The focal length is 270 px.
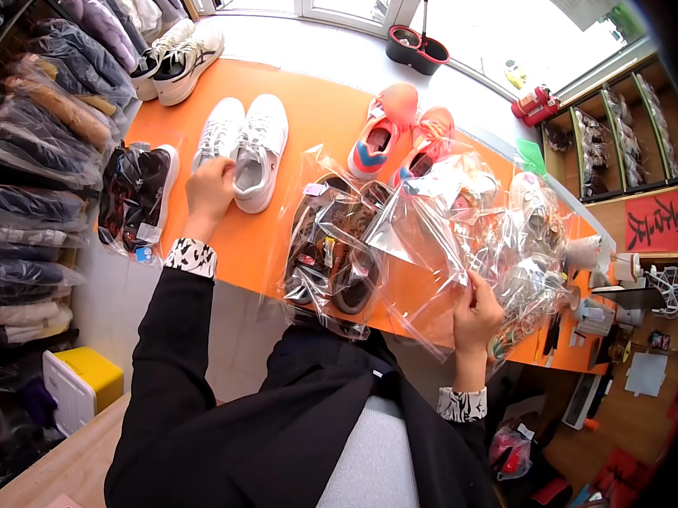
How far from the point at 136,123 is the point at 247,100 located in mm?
347

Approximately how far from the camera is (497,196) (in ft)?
2.08

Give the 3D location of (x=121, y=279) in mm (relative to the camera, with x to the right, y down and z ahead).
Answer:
(-1350, 157, 1274)

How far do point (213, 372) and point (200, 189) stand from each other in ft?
4.43

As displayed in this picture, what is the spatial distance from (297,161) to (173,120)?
1.258ft

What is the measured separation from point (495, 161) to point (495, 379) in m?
1.95

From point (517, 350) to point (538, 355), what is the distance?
0.539 feet

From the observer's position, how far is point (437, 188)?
534 millimetres

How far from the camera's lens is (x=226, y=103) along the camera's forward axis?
53.1cm

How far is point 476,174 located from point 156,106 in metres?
0.87

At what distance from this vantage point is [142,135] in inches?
21.72

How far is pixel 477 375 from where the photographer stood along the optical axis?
0.34 m

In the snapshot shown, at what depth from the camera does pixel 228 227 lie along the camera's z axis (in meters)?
0.61

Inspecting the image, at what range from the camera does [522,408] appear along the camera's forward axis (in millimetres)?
1182

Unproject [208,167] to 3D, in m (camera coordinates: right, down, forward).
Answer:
(-0.199, -0.138, 0.367)

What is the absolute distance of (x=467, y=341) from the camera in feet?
1.13

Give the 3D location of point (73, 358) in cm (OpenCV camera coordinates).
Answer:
(-152.4, 62.1, 89.1)

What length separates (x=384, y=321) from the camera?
62.5 centimetres
